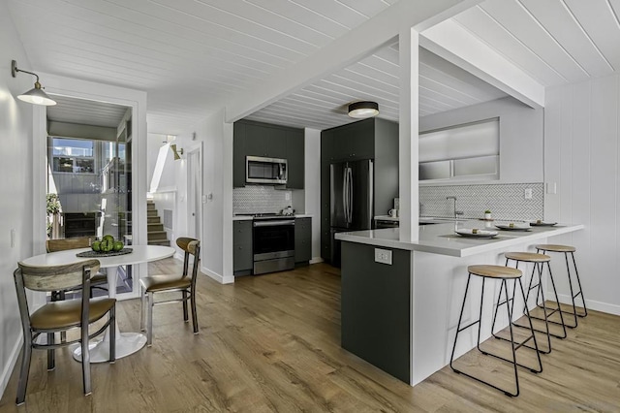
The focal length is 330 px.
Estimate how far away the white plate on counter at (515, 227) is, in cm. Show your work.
Edges: (495, 226), (531, 226)
Physical span ≈ 33.1 cm
Span in pixels = 531 - 495 = 36 px
Distance = focal length · physical span / span in pixels = 330 · 33.1 / 36 = 303.4 cm
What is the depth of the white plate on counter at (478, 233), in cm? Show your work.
Edges: (455, 232), (498, 234)
Physical span ≈ 31.0 cm
Span in pixels = √((498 - 455)² + (234 - 232)²) = 43 px
Distance = focal length · physical span / span in pixels = 330 · 31.0 / 43 = 237.9 cm
